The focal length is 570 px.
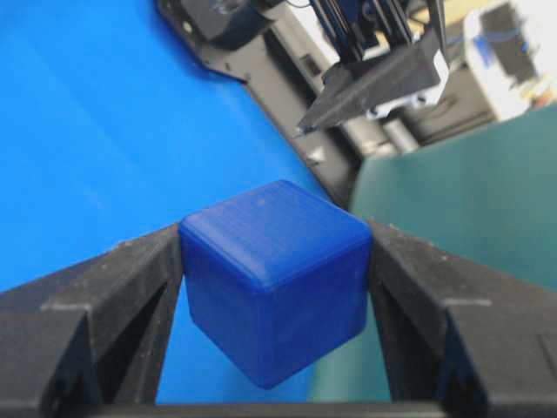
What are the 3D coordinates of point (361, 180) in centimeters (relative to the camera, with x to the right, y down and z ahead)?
(14.2, -5.8, 92.8)

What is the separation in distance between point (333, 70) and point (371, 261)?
0.678 feet

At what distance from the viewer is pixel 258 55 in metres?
0.770

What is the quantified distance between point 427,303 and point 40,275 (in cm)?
40.4

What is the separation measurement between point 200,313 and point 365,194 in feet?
2.500

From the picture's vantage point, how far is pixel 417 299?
4.22 inches

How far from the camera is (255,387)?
61.1cm

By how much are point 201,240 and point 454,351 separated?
0.072 metres

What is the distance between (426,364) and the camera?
0.381 ft

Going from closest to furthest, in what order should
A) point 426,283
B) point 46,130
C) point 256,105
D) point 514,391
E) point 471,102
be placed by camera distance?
point 514,391 < point 426,283 < point 46,130 < point 256,105 < point 471,102

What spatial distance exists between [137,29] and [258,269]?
1.824ft

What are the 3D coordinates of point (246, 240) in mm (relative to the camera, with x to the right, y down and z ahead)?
(-7, 6, 138)

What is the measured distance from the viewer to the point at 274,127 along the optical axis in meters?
0.788

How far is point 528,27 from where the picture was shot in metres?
2.310

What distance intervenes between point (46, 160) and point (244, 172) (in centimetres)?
27.1

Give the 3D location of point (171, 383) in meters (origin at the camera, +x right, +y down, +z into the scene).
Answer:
(-0.095, 0.154, 0.520)

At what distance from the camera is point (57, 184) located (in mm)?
480

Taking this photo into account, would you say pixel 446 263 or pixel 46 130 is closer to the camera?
pixel 446 263

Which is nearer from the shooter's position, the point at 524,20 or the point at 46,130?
the point at 46,130

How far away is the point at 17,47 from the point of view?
1.592 ft

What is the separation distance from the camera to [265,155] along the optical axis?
74.8 cm

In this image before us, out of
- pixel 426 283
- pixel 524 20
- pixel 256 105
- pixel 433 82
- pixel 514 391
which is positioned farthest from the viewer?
pixel 524 20

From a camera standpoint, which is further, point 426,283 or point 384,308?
point 384,308
